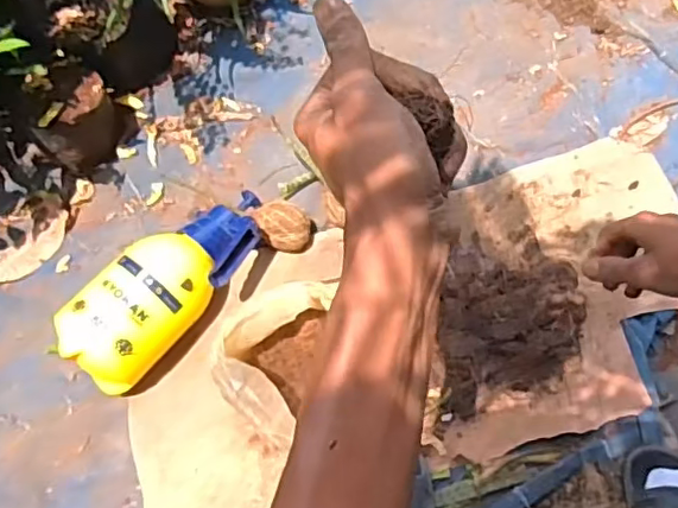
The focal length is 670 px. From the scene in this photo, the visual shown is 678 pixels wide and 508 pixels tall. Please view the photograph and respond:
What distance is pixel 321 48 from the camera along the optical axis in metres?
1.089

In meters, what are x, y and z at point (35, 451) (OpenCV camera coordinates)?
(-0.389, 0.252, 0.920)

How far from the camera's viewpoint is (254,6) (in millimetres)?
1133

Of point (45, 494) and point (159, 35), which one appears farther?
point (159, 35)

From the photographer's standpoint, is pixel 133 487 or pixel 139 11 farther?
pixel 139 11

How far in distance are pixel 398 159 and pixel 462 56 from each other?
0.829 metres

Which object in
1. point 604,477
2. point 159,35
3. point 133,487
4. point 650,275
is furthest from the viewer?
point 159,35

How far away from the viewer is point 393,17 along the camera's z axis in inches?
42.44

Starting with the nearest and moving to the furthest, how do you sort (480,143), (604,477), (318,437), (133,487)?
(318,437)
(604,477)
(133,487)
(480,143)

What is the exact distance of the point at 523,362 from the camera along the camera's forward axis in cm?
84.2

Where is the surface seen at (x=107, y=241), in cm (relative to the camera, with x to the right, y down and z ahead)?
(-34.3, -2.1, 102.7)

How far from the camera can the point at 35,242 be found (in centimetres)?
103.5

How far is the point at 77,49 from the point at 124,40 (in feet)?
0.234

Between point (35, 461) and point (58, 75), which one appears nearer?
point (35, 461)

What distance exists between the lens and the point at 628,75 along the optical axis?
0.998 m

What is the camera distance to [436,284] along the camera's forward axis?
0.312m

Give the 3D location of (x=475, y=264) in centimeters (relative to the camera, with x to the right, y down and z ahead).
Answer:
(19.6, 1.4, 94.0)

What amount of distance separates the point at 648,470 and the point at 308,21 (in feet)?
2.751

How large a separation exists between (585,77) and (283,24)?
510 millimetres

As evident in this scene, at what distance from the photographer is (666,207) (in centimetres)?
88.9

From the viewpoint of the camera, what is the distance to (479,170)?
3.232ft

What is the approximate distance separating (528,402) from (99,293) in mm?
555

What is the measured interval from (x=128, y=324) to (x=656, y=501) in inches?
25.37
